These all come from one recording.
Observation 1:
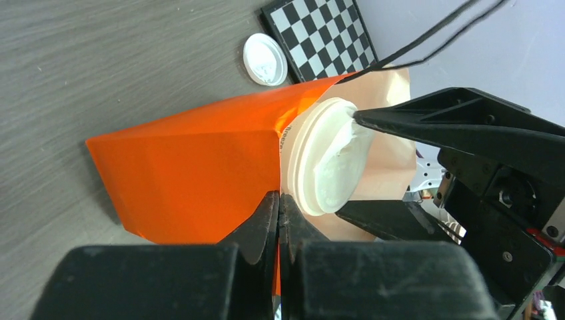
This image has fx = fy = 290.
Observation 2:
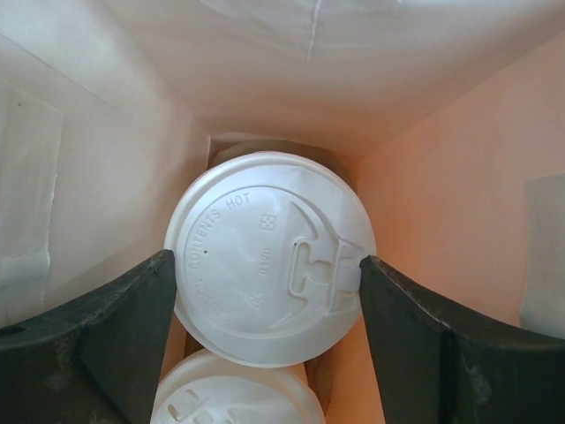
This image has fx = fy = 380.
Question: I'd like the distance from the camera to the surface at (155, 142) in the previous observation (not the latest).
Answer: Around 21.0 centimeters.

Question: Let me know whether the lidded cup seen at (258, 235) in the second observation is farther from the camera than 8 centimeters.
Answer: Yep.

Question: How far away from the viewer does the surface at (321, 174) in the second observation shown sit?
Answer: Around 15.3 centimeters.

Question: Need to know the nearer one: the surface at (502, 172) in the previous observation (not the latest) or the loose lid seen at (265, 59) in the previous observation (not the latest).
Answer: The surface at (502, 172) in the previous observation (not the latest).

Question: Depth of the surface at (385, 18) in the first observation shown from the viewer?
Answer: Around 70.0 centimeters.

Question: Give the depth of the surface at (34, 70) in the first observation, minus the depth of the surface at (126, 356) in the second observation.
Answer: 20.3 centimeters.

